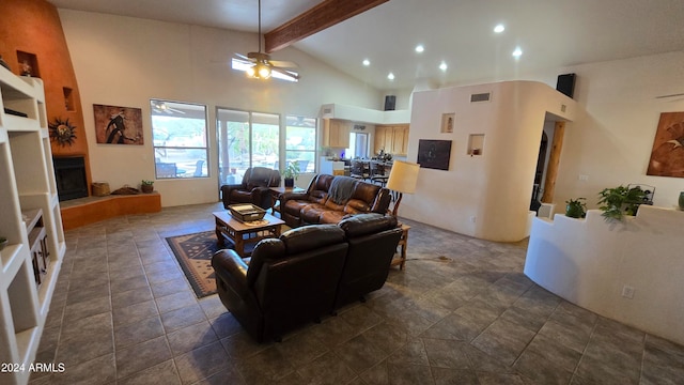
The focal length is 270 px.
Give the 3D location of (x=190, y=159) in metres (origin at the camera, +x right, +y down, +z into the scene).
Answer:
(-3.52, -0.76, 6.33)

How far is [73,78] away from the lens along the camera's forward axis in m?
4.77

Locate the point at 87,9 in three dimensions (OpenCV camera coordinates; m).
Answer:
(-4.40, -3.16, 4.70)

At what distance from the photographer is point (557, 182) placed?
20.8 feet

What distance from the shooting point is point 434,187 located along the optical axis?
539 centimetres

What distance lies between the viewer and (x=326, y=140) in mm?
8367

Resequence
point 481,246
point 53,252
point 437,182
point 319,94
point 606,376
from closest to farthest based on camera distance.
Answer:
point 606,376, point 53,252, point 481,246, point 437,182, point 319,94

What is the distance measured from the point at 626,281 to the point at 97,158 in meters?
8.01

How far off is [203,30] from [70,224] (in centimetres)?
455

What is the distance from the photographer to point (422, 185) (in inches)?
219

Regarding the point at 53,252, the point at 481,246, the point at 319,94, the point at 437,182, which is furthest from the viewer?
the point at 319,94

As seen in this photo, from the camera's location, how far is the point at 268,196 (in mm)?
5305

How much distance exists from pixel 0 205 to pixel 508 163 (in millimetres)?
5915

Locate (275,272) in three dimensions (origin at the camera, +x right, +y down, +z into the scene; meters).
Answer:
(-0.44, 0.52, 1.78)

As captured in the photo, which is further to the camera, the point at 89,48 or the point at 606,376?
the point at 89,48

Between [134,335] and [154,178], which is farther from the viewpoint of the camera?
[154,178]

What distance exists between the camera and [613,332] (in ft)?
8.08

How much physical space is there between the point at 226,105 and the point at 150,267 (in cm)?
444

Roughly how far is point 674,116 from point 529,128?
9.45 ft

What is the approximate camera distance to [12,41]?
3.82 meters

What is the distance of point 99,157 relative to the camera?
527 centimetres

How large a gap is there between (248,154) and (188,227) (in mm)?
2935

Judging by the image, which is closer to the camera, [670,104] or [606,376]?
[606,376]
